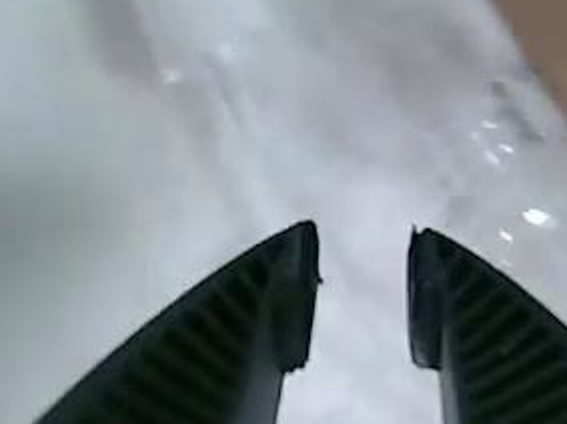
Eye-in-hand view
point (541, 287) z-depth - 18.9 cm
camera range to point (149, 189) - 18.7 cm
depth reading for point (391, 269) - 18.8 cm
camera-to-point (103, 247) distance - 18.6 cm
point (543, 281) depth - 18.9 cm
